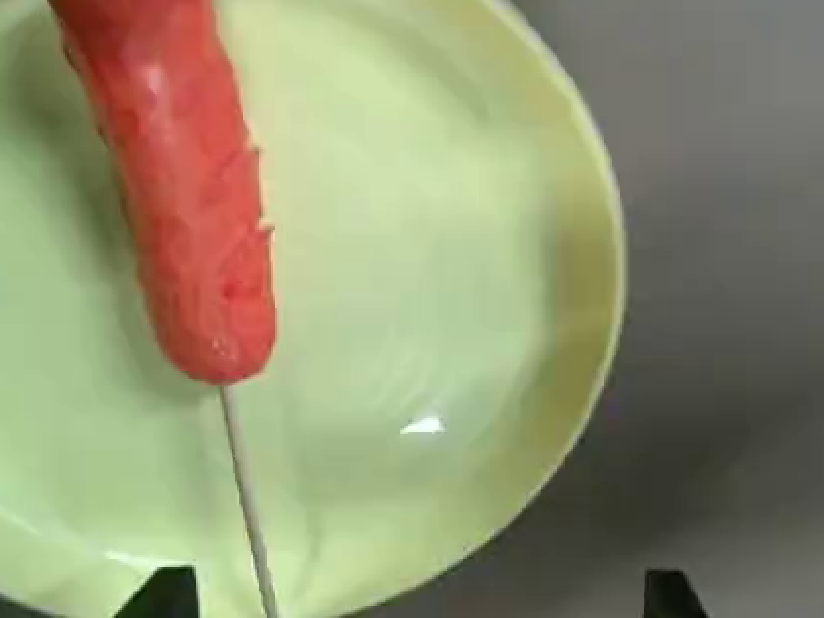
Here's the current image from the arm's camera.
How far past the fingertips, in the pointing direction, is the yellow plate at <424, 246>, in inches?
1.4
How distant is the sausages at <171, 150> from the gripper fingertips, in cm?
9.8
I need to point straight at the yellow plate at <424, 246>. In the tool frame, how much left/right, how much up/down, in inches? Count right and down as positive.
(-0.1, -2.7)
